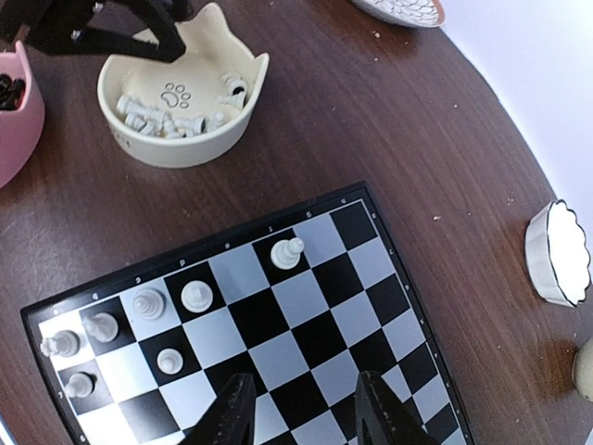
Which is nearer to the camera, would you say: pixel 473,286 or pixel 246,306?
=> Pixel 246,306.
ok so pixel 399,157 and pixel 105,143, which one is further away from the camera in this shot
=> Pixel 399,157.
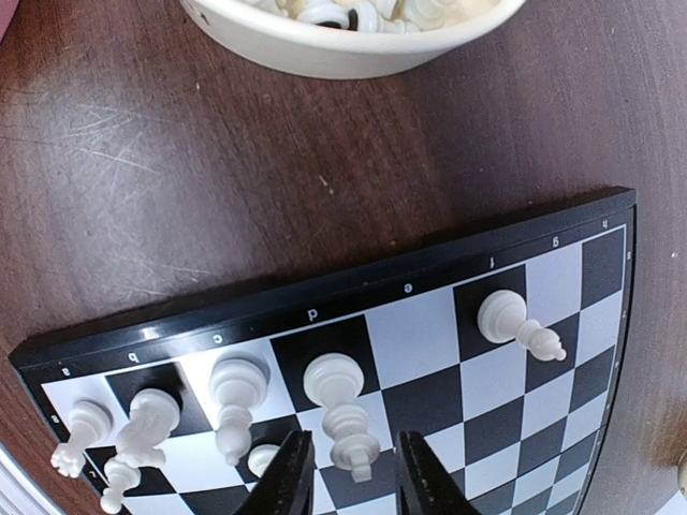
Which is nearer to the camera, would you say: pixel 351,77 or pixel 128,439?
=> Pixel 128,439.
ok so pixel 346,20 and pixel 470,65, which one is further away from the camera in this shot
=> Pixel 470,65.
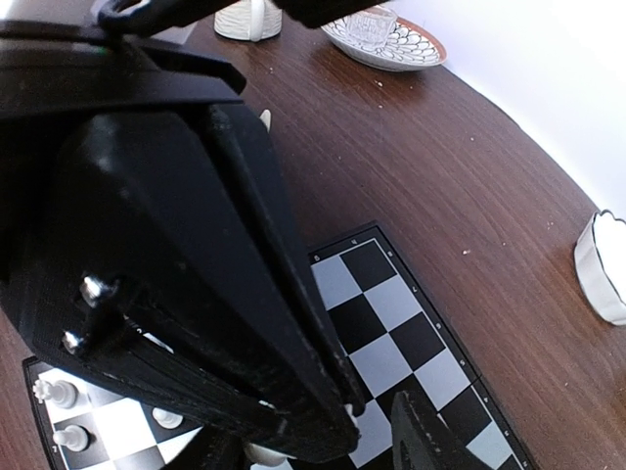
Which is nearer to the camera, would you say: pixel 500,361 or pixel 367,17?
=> Pixel 500,361.
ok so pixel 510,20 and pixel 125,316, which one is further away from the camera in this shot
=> Pixel 510,20.
